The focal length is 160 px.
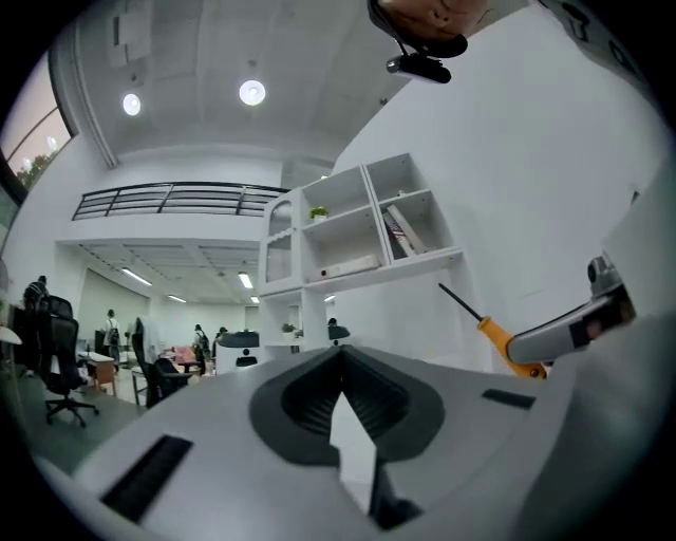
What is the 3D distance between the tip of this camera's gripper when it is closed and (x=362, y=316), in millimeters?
1627

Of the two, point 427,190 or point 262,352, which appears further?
point 262,352

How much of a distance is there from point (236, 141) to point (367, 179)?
4.62m

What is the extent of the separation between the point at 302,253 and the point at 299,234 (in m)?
0.11

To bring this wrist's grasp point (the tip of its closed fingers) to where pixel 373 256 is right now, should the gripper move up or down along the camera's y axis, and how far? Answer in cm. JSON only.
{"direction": "up", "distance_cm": 10.9}

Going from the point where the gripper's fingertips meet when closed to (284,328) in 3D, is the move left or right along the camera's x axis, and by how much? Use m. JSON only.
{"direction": "left", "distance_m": 0.295}

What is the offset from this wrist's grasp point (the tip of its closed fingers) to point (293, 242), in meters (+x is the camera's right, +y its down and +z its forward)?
(-0.264, -0.201, 0.724)

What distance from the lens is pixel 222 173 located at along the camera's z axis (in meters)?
2.87

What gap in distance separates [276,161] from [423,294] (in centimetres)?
501.3

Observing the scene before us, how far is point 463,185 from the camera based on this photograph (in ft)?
2.37

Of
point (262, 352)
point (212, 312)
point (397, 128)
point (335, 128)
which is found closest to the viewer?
point (262, 352)

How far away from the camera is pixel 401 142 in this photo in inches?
45.88

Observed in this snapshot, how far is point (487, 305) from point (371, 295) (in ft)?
3.37

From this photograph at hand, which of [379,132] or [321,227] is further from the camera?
[379,132]

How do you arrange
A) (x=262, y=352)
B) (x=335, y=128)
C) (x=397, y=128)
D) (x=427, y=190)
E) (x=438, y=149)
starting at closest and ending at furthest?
1. (x=427, y=190)
2. (x=262, y=352)
3. (x=438, y=149)
4. (x=397, y=128)
5. (x=335, y=128)

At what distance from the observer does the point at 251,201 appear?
2887 mm

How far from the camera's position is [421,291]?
100.7cm

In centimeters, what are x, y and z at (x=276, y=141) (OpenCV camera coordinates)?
(-175.2, -351.7, 347.5)

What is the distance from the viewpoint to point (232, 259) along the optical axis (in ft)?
10.68

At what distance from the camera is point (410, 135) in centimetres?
106.6

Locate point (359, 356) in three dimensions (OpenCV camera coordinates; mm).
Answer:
(11, 52, 88)

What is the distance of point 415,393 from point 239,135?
5.27m

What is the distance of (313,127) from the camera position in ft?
11.94

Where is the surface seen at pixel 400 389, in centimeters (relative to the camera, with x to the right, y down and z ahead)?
(2.5, 5.0, 5.5)

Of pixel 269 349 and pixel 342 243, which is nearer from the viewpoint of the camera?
pixel 269 349

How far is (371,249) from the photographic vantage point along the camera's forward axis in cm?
94.5

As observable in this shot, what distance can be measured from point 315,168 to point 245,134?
2.22 metres
